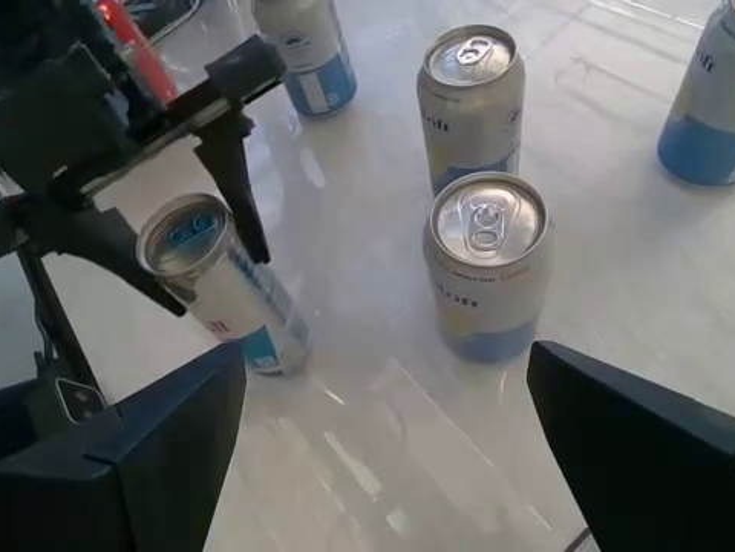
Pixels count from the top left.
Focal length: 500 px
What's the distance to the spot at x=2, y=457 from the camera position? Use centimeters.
Depth: 56.2 centimeters.
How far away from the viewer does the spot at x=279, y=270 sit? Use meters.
It's 0.405 meters away.
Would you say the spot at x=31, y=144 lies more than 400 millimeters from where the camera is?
nope
